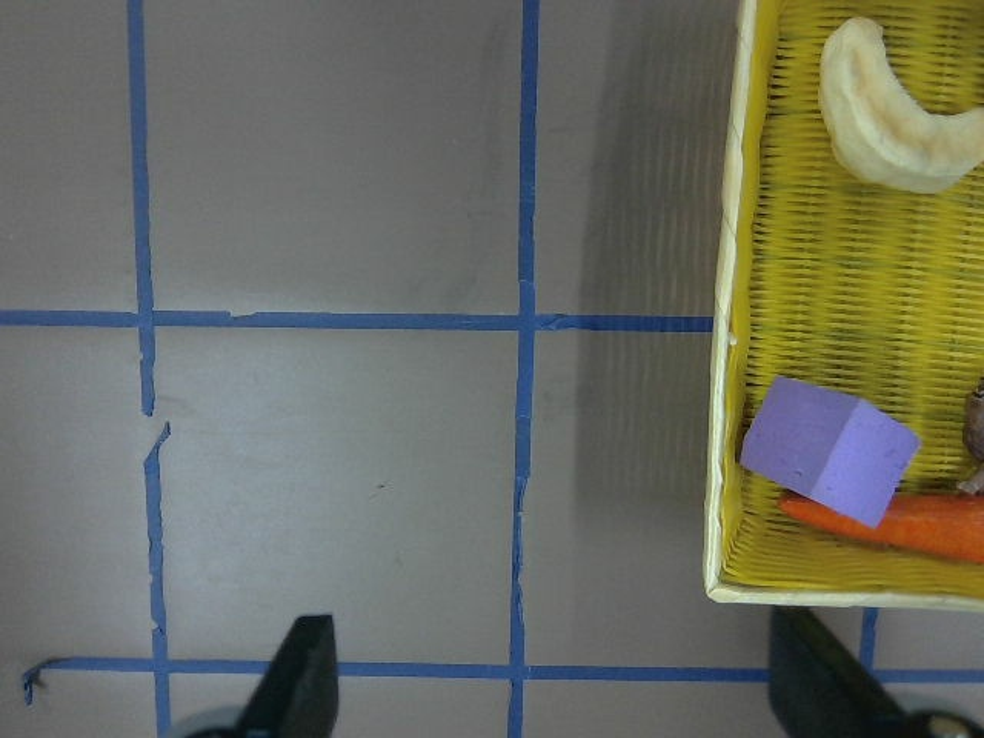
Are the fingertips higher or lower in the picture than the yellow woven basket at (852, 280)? lower
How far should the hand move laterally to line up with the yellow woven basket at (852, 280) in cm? 21 cm right
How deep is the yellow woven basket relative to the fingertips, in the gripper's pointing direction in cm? 30 cm
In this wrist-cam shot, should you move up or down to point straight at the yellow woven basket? up
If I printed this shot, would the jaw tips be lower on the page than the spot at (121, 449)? yes
